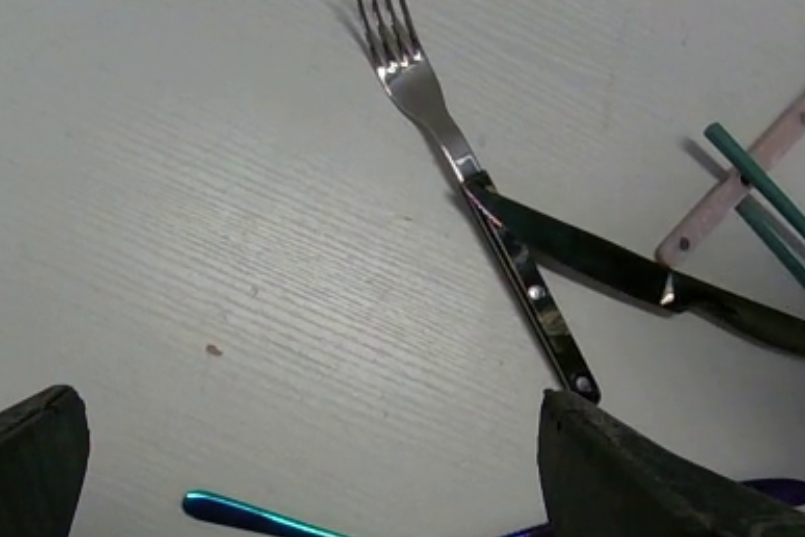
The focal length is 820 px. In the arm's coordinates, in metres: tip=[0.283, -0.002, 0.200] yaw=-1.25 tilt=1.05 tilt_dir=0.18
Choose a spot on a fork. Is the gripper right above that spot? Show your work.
Fork: pixel (406, 73)
Going straight down, the gripper lands at: (214, 423)
Error right in the picture ≈ 0.080 m
Error up in the picture ≈ 0.155 m
Picture right, in the arm's axes = (cos(yaw), sin(yaw)) = (cos(-1.25), sin(-1.25)) = (0.315, -0.949)
Picture up, in the arm's axes = (-sin(yaw), cos(yaw)) = (0.949, 0.315)
Move = error right · picture right + error up · picture up = 0.080 · (0.315, -0.949) + 0.155 · (0.949, 0.315) = (0.172, -0.027) m
Goal = tip + move = (0.283, -0.002) + (0.172, -0.027) = (0.455, -0.029) m
Length of the move = √(0.172² + (-0.027)²) = 0.174 m
Lined up (within 0.02 m)? 0.174 ≥ 0.02, so no
